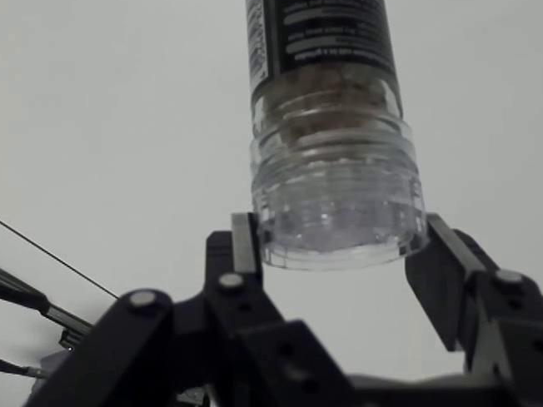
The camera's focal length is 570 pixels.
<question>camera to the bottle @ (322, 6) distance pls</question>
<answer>157 millimeters</answer>
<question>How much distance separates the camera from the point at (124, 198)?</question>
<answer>401 millimeters</answer>
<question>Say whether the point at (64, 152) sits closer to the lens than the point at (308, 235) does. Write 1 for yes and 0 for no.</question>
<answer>0</answer>
